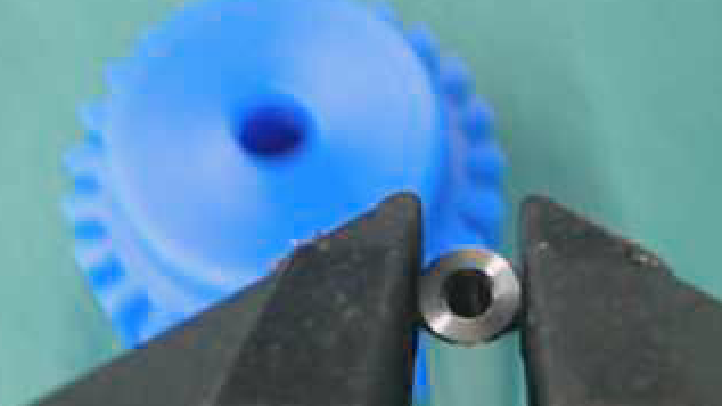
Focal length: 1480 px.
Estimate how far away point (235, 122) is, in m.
0.257
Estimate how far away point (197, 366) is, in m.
0.104
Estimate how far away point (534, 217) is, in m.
0.140
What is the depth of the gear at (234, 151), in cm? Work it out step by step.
Real span ≈ 7.7 cm
Edge pixels: (67, 196), (472, 89)
Span in pixels = sqrt((472 - 67)^2 + (196 - 89)^2) = 419 px
Depth = focal length * real span / span in pixels = 1480 * 7.7 / 419 = 27.2 cm
